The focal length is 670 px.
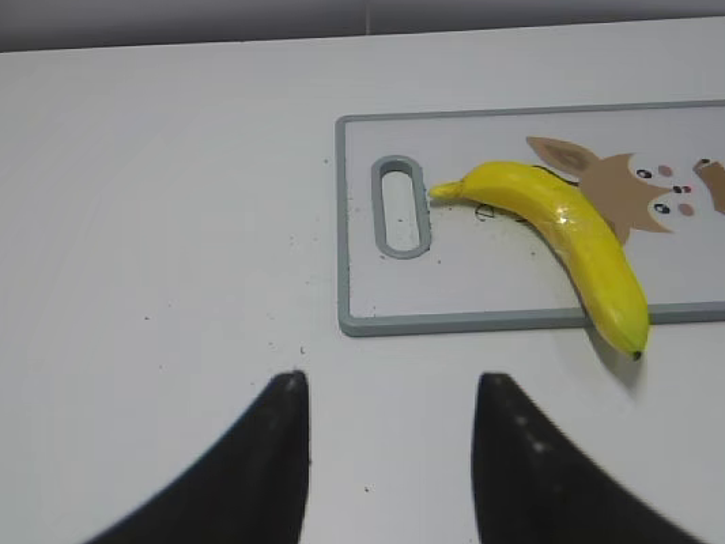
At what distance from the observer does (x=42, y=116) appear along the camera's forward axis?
595 millimetres

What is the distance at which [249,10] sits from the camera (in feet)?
2.235

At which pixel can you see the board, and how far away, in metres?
(486,308), 0.441 metres

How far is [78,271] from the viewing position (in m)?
0.477

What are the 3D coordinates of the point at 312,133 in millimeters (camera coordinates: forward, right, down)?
(574, -43, -119)

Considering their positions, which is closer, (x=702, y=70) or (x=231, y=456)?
(x=231, y=456)

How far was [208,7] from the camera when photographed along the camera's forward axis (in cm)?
67.6

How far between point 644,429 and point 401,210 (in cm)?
22.3

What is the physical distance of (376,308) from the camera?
443 millimetres

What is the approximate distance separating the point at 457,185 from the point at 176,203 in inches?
8.53

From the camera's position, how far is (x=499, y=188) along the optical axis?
1.579 ft

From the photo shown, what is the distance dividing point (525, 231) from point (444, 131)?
0.131m

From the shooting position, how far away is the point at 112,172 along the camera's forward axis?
1.791 feet

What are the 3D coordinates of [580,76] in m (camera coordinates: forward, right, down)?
(0.624, 0.205, -0.184)

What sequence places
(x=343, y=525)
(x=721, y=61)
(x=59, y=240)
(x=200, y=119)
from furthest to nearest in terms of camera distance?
(x=721, y=61) → (x=200, y=119) → (x=59, y=240) → (x=343, y=525)

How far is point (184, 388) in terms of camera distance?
0.415 metres

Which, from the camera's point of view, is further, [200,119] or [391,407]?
[200,119]

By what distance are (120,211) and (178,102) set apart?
0.462 feet
